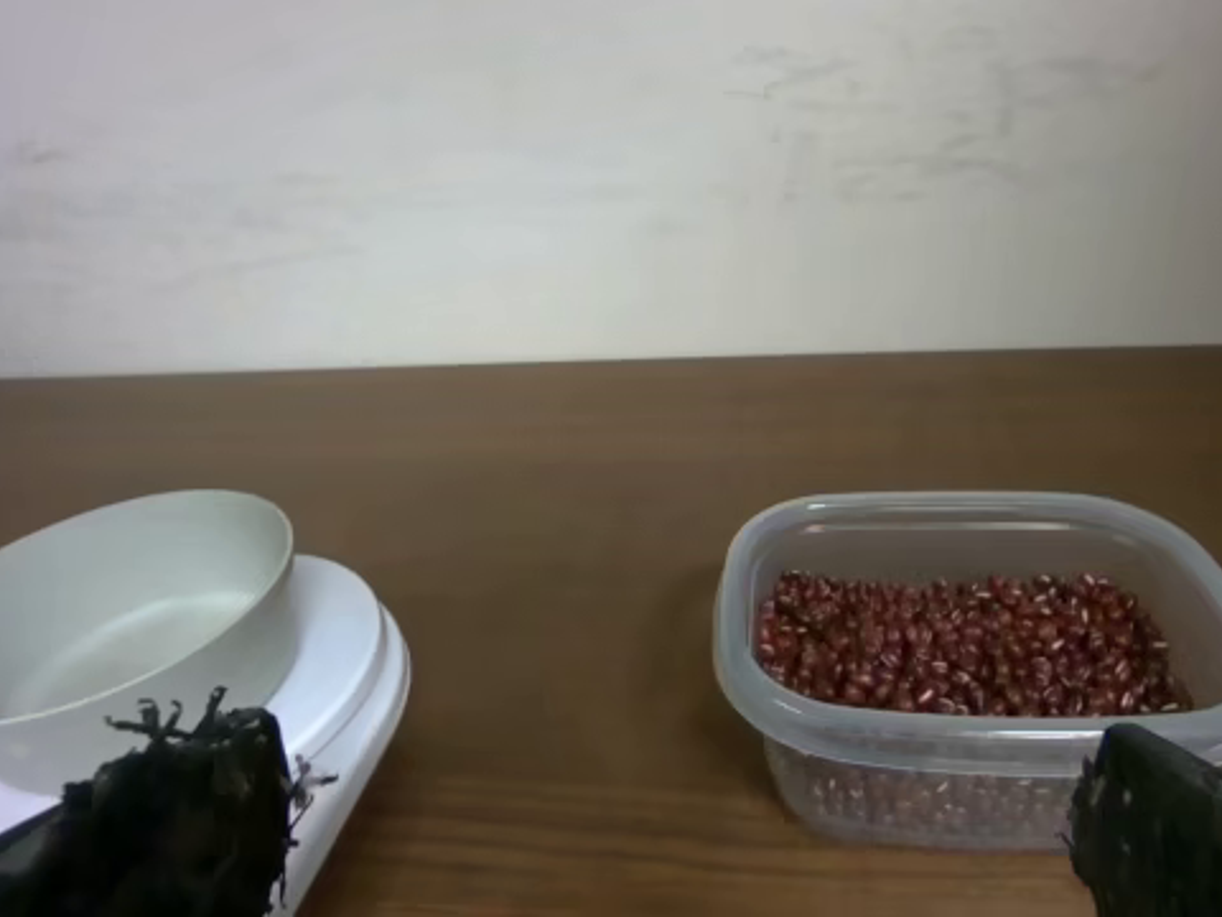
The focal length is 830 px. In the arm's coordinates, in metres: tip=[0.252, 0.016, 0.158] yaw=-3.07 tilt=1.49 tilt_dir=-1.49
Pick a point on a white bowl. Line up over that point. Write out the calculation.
White bowl: pixel (123, 610)
Going straight down, the gripper lands: below the image
Error right in the image ≈ -0.237 m
Error up in the image ≈ 0.185 m
Image right, in the arm's axes = (cos(yaw), sin(yaw)) = (cos(-3.07), sin(-3.07)) = (-0.997, -0.072)
Image up, in the arm's axes = (-sin(yaw), cos(yaw)) = (0.072, -0.997)
Move = error right × image right + error up × image up = -0.237 × (-0.997, -0.072) + 0.185 × (0.072, -0.997) = (0.250, -0.167) m
New position = tip + move = (0.252, 0.016) + (0.250, -0.167) = (0.502, -0.151) m
Distance to move = √(0.250² + (-0.167)²) = 0.301 m
Lined up before the move (within 0.02 m)? 0.301 ≥ 0.02, so no
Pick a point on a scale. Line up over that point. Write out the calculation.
Scale: pixel (337, 701)
Going straight down, the gripper lands: below the image
Error right in the image ≈ -0.138 m
Error up in the image ≈ 0.145 m
Image right, in the arm's axes = (cos(yaw), sin(yaw)) = (cos(-3.07), sin(-3.07)) = (-0.997, -0.072)
Image up, in the arm's axes = (-sin(yaw), cos(yaw)) = (0.072, -0.997)
Move = error right × image right + error up × image up = -0.138 × (-0.997, -0.072) + 0.145 × (0.072, -0.997) = (0.148, -0.135) m
New position = tip + move = (0.252, 0.016) + (0.148, -0.135) = (0.400, -0.119) m
Distance to move = √(0.148² + (-0.135)²) = 0.200 m
Lined up before the move (within 0.02 m)? 0.200 ≥ 0.02, so no
